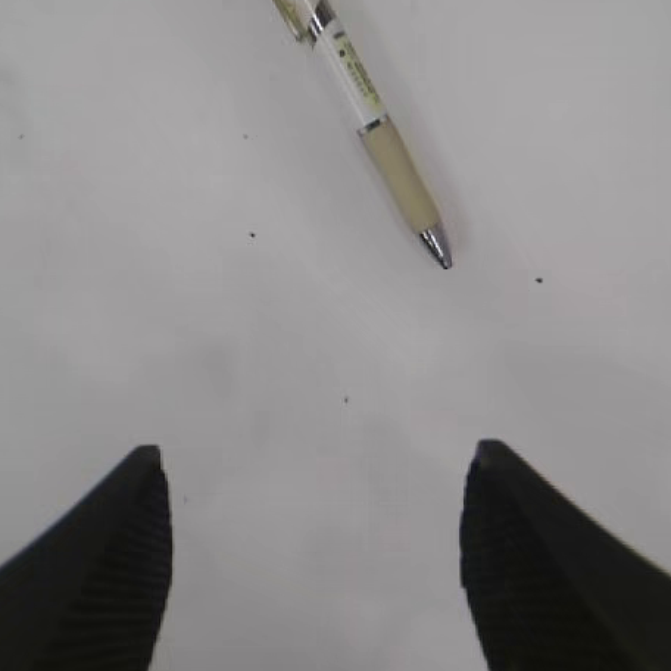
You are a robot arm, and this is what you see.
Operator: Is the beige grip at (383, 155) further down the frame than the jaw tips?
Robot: No.
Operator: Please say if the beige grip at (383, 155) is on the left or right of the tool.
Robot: Right.
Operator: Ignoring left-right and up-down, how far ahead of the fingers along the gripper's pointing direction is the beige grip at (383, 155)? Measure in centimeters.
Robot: 13.4 centimeters.
